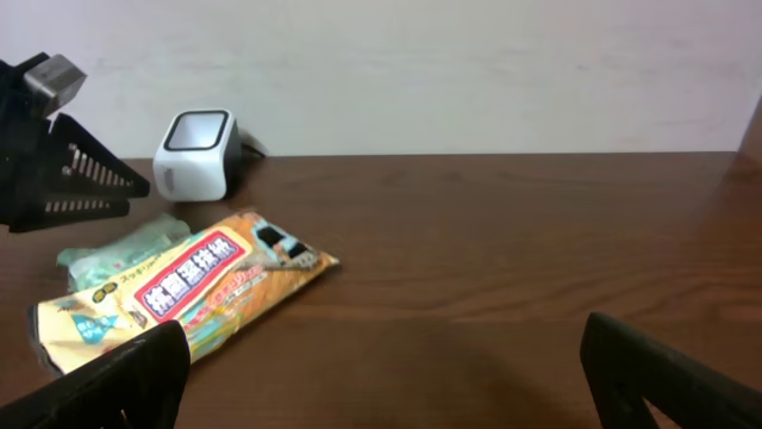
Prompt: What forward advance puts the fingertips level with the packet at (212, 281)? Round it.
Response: 7 inches

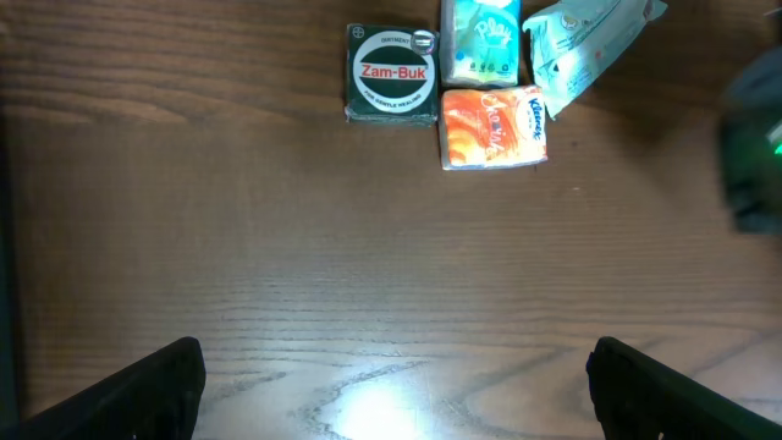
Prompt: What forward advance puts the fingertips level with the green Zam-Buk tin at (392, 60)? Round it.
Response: 9 inches

